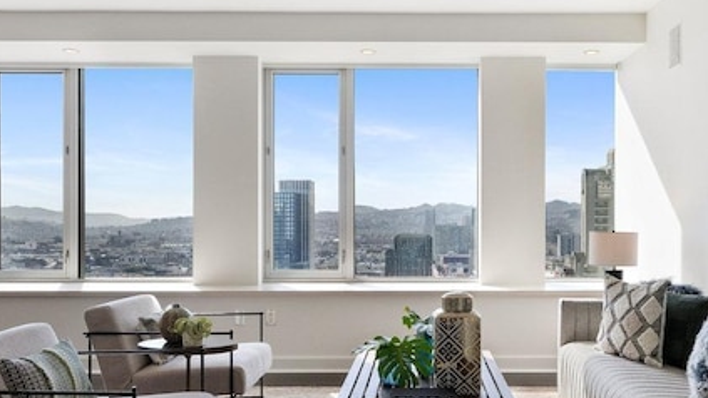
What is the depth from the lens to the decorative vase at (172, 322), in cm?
382.0
